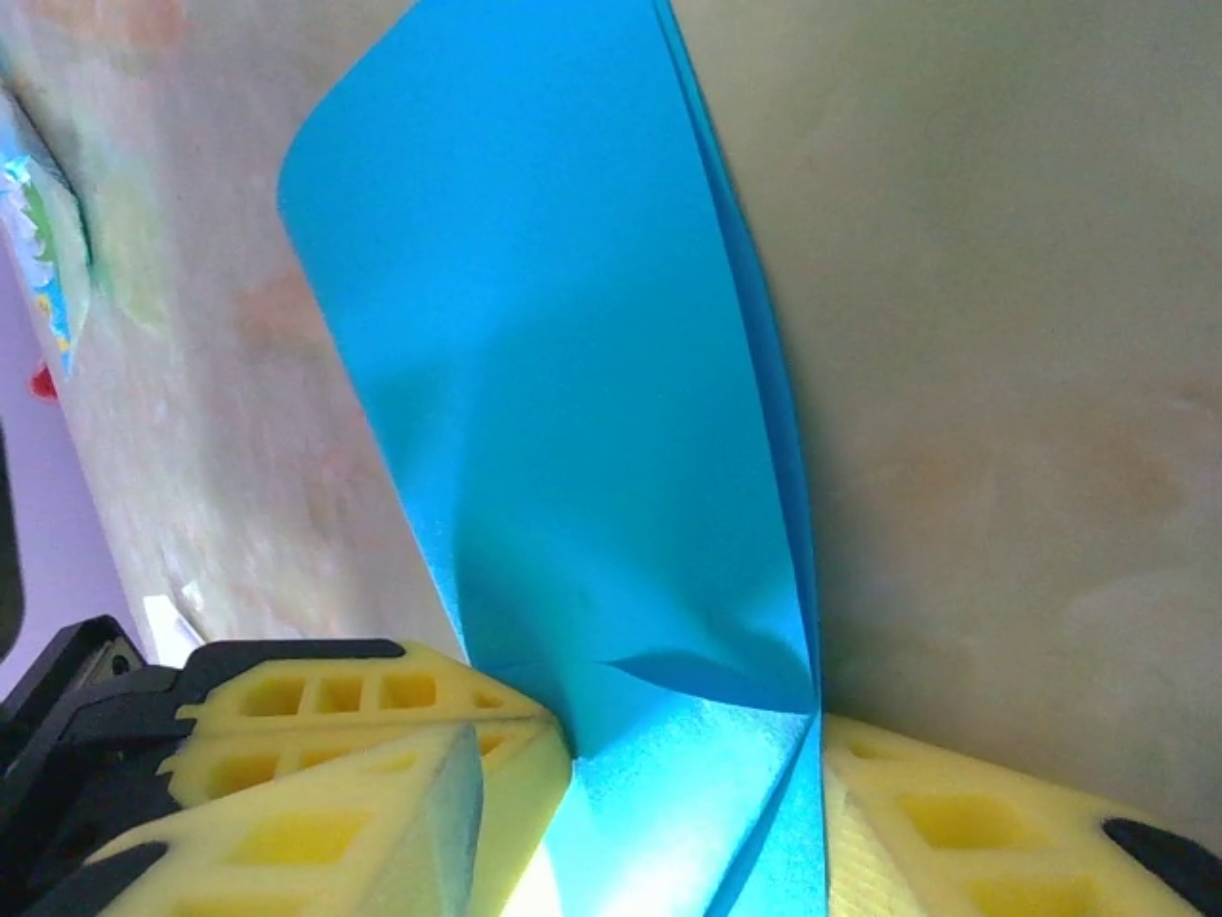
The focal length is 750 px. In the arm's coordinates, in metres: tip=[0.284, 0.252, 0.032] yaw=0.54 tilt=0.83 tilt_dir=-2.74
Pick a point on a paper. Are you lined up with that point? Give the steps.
Paper: pixel (531, 268)
Where the gripper would land if lowered straight down: (720, 691)
Error right in the image ≈ -0.033 m
Error up in the image ≈ 0.057 m
Image right, in the arm's axes = (cos(yaw), sin(yaw)) = (cos(0.54), sin(0.54)) = (0.858, 0.514)
Image up, in the arm's axes = (-sin(yaw), cos(yaw)) = (-0.514, 0.858)
Move = error right × image right + error up × image up = -0.033 × (0.858, 0.514) + 0.057 × (-0.514, 0.858) = (-0.058, 0.032) m
Goal = tip + move = (0.284, 0.252) + (-0.058, 0.032) = (0.226, 0.284) m
Length of the move = √((-0.058)² + 0.032²) = 0.066 m
Lined up (within 0.02 m)? 0.066 ≥ 0.02, so no
